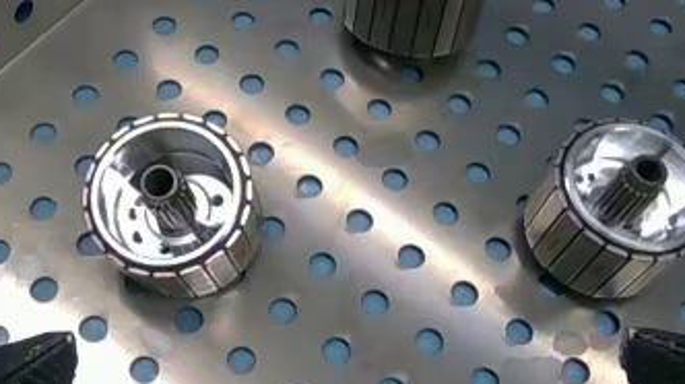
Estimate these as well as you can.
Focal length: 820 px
Let's figure out how wide the metal roller seen at 624,201 is. (Unit: millimetres) Number only. 35
